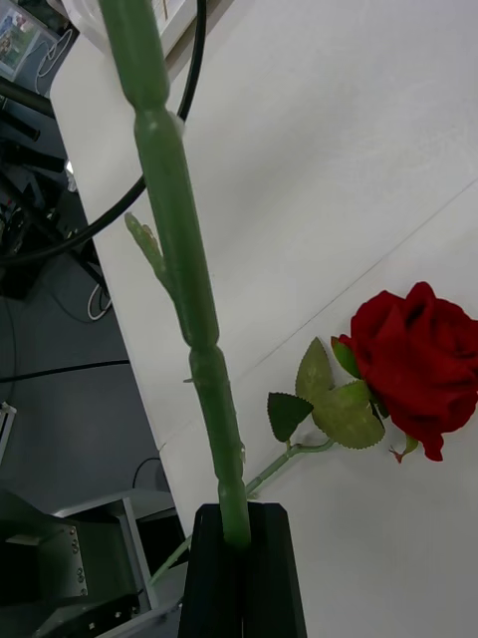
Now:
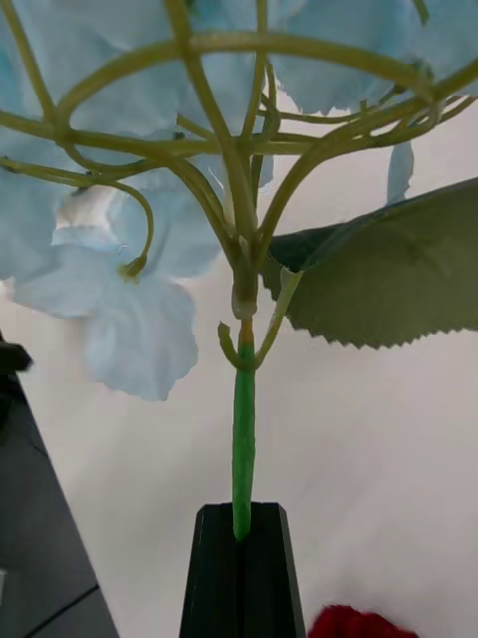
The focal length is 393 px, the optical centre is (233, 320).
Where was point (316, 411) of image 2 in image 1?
[421, 137]
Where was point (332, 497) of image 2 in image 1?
[418, 221]
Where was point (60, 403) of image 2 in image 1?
[116, 179]
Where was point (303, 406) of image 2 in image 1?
[405, 135]
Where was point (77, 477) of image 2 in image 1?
[121, 243]
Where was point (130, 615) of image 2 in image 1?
[154, 357]
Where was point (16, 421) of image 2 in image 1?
[48, 283]
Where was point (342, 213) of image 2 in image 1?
out of view
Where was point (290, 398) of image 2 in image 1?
[391, 130]
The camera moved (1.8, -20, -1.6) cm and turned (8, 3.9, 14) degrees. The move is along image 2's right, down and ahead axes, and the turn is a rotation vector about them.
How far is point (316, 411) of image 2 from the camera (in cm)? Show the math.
Same point in image 1: (421, 137)
Lens distortion: small
With the camera's turn undone = (421, 137) rotated by (-8, -3.9, -14) degrees = (341, 170)
Parallax in y = 170 - 411 = -241 px
Pixels from centre = 170 - 320 = -150 px
Depth = (focal length * move down - pixels from centre * move ahead) / parallax = (393 * (-20) - (-150) * (-1.6)) / (-241) = (-7860 - 240) / (-241) = -8100 / (-241) = 33.6 cm
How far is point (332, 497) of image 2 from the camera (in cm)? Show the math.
Same point in image 1: (418, 221)
Lens distortion: small
With the camera's turn undone = (418, 221) rotated by (-8, -3.9, -14) degrees = (360, 243)
Parallax in y = 243 - 497 = -254 px
Pixels from centre = 243 - 320 = -77 px
Depth = (focal length * move down - pixels from centre * move ahead) / parallax = (393 * (-20) - (-77) * (-1.6)) / (-254) = (-7860 - 123.2) / (-254) = -7983.2 / (-254) = 31.4 cm
